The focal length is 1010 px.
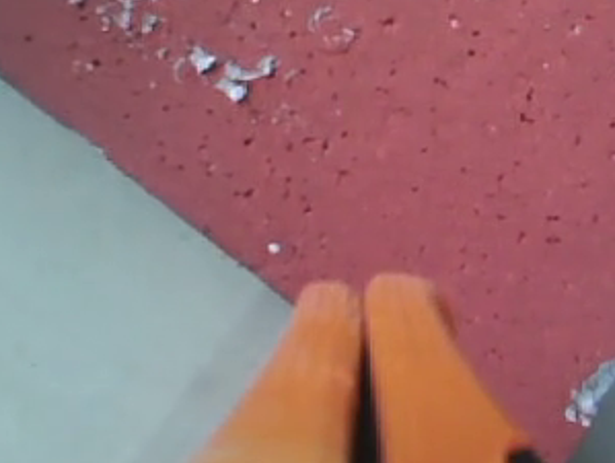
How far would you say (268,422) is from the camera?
8.8 centimetres

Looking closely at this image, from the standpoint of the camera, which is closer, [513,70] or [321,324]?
[321,324]

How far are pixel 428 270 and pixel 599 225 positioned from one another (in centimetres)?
3.5

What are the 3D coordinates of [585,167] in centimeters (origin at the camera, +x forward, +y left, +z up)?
(19.8, -5.5, 1.2)

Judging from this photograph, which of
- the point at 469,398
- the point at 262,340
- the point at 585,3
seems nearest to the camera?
the point at 469,398

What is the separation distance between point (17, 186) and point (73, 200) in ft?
0.046

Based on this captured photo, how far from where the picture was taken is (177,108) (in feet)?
0.660

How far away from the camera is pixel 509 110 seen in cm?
19.8

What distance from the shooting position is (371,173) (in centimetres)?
20.1

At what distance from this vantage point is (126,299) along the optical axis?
0.255m

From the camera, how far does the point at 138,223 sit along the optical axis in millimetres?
253

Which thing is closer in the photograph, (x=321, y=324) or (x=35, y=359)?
(x=321, y=324)

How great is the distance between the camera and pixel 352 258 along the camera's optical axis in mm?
202

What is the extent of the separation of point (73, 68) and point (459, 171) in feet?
0.260

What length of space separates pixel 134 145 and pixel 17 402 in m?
0.087

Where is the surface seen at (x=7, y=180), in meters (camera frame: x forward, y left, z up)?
(0.254, 0.073, 0.013)

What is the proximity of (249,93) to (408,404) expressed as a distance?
119 millimetres

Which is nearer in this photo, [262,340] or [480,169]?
[480,169]

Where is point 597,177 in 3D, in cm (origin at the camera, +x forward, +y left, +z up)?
(19.8, -5.7, 1.0)

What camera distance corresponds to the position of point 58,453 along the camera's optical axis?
25.9cm

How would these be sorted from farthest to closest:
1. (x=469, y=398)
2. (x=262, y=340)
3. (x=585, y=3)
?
(x=262, y=340) > (x=585, y=3) > (x=469, y=398)

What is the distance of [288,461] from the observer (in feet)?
0.268
